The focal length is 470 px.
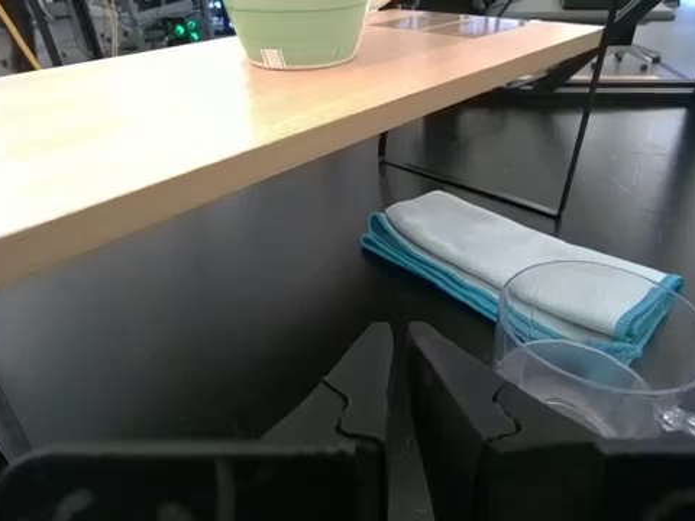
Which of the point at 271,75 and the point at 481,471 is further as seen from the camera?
the point at 271,75

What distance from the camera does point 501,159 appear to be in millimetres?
504

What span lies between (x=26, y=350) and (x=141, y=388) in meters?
0.090

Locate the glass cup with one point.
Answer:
[608,355]

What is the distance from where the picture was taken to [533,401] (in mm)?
68

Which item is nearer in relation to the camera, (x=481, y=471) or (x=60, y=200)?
(x=481, y=471)

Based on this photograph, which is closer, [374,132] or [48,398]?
[374,132]

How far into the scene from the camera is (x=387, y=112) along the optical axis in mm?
191

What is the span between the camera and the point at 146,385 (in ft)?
0.867

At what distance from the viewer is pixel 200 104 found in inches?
7.76

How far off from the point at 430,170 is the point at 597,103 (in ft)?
1.138

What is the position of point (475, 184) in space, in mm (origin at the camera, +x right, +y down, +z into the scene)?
(126, -75, 458)

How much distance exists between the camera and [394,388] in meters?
0.251

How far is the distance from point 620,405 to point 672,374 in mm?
128

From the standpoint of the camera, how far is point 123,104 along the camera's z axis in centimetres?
20.3

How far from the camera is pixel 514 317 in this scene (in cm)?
27.5

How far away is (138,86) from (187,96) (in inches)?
1.46

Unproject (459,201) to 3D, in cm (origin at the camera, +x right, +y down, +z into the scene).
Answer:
(9.6, -5.0, 39.8)
